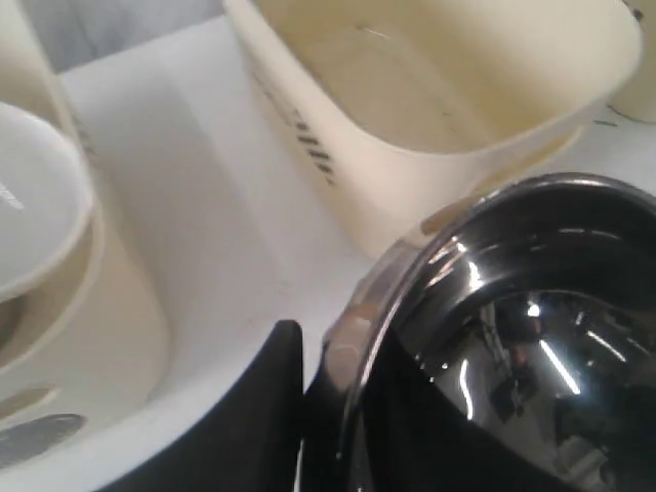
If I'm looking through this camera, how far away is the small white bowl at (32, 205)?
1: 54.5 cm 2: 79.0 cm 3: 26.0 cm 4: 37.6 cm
3: 26.0 cm

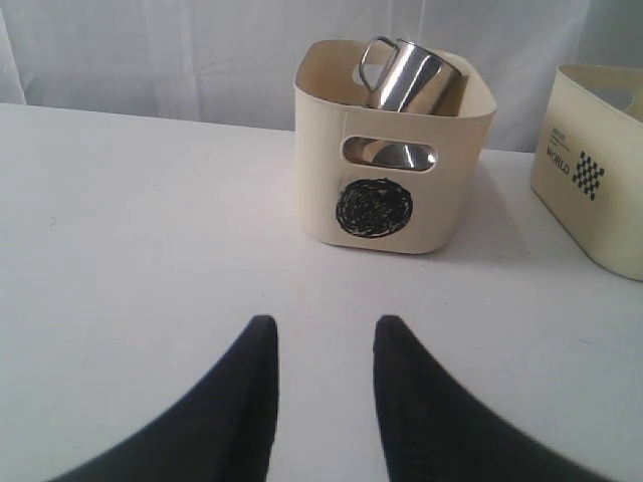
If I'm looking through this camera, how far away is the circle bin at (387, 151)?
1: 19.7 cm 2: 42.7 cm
2: 42.7 cm

